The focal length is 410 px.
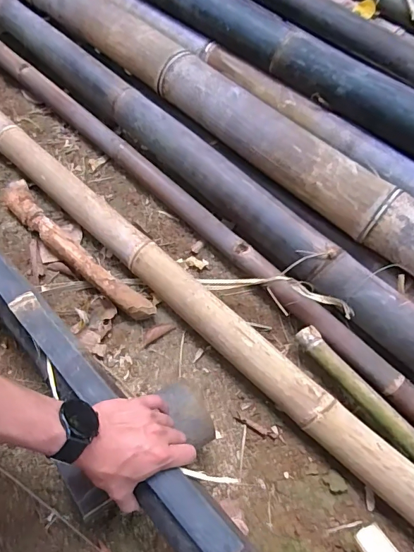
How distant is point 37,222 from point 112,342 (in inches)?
10.71

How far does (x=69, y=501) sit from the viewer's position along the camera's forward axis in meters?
0.516

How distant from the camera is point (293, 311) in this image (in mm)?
727

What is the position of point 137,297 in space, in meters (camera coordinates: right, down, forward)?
(-0.130, 0.046, 0.695)

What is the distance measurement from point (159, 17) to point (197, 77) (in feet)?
0.885

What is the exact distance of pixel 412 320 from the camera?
677 millimetres

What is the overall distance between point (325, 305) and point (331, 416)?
7.22 inches

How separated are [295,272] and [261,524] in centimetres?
39.9

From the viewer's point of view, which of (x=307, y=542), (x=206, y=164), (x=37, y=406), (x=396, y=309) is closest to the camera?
(x=37, y=406)

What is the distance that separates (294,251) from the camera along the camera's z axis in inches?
29.02

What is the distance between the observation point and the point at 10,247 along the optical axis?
2.381 feet

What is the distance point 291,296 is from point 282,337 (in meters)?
0.086

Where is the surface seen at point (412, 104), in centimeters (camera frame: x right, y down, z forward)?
(32.9, -27.4, 82.8)

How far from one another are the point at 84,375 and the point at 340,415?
374 millimetres

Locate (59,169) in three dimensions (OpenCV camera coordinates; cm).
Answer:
(-29.9, -19.8, 78.7)

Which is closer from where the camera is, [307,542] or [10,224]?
[307,542]

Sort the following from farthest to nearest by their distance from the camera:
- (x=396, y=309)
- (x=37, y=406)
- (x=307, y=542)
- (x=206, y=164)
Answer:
(x=206, y=164)
(x=396, y=309)
(x=307, y=542)
(x=37, y=406)

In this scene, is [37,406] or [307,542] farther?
[307,542]

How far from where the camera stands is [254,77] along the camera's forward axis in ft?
3.066

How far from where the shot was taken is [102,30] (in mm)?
955

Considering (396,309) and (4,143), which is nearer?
(396,309)

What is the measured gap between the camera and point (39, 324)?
486 mm

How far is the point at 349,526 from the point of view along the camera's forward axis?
22.95 inches
